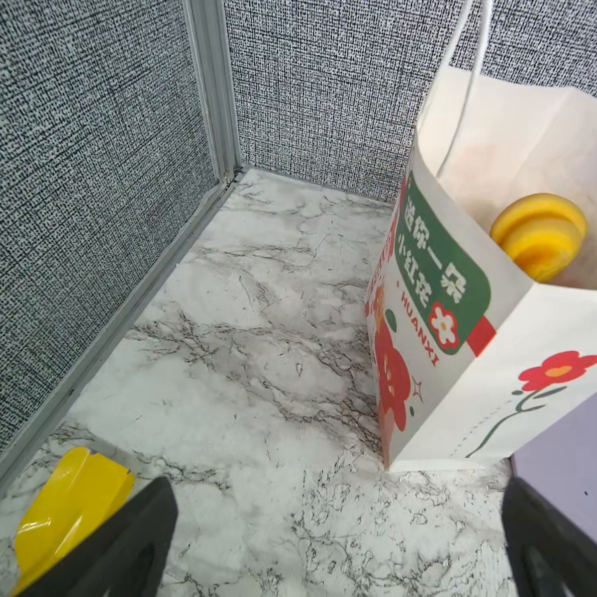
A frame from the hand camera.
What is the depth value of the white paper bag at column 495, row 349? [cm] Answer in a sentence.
From the lens, the white paper bag is about 16.3 centimeters away.

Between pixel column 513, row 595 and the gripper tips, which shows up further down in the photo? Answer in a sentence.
Pixel column 513, row 595 is further down in the photo.

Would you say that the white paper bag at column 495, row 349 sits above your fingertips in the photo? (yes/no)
Yes.

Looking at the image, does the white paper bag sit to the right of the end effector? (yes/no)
yes

